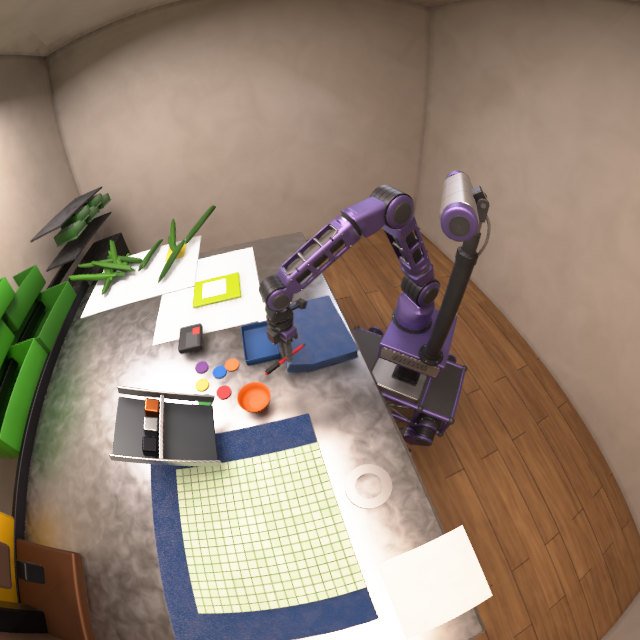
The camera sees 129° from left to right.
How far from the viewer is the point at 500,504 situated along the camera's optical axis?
1168 mm

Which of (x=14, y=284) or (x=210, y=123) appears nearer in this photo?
(x=14, y=284)

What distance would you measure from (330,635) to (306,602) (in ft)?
0.41

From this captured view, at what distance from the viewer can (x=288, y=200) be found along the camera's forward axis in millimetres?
2790

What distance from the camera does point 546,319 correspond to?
5.725 ft

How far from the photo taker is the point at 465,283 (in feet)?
2.14

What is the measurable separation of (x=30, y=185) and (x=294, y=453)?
8.622 ft

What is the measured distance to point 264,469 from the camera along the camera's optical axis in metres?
0.72

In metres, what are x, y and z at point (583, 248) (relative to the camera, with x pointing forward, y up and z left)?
(1.274, 0.481, -1.771)

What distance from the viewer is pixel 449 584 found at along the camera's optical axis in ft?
1.49

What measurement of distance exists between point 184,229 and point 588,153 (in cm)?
354.5

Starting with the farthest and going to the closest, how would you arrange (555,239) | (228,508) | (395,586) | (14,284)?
(555,239)
(14,284)
(228,508)
(395,586)

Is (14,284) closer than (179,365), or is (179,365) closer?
(179,365)

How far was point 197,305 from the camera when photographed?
1.22m

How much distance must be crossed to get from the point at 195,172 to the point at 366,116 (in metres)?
1.78

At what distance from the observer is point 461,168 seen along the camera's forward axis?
2.24 m

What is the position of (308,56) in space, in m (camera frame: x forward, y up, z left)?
(1.767, 2.374, 0.104)

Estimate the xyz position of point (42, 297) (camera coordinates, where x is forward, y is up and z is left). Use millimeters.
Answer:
(1189, 144, 1779)

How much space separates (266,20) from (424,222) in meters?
2.82

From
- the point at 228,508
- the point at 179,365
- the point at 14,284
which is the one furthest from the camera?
the point at 14,284

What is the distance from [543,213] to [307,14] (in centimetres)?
260.0

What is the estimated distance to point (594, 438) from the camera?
4.212ft

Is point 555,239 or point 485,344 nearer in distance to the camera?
point 555,239
